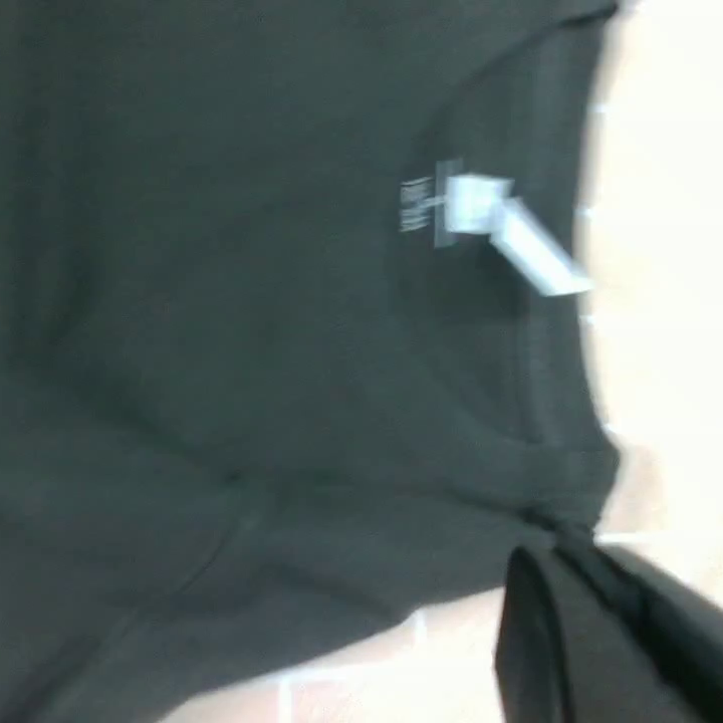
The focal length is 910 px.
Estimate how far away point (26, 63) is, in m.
0.304
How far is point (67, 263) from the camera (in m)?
0.299
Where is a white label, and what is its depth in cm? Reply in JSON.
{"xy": [523, 239], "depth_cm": 32.4}
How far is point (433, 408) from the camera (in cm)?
31.5
